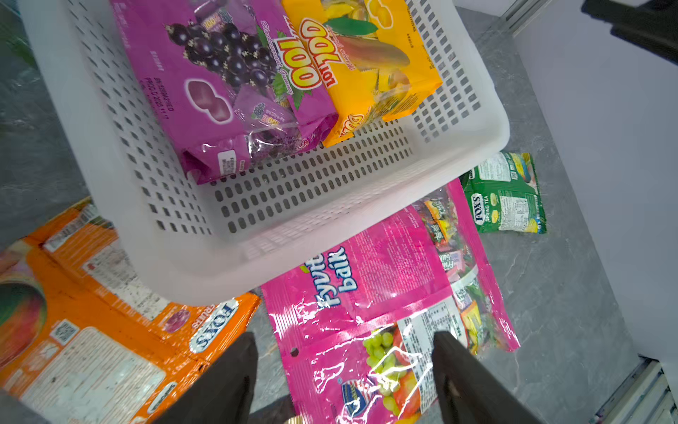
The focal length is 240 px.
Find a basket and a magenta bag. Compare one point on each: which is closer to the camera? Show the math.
Basket: pixel (224, 225), depth ~ 22.9 cm
Magenta bag: pixel (238, 117), depth ~ 19.5 cm
Comparison: 19.5 < 22.9
Closer to the camera: magenta bag
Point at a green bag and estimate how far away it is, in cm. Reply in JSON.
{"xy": [500, 184], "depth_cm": 35.5}
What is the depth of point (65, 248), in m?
0.169
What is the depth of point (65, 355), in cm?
15.7
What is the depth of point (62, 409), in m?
0.156
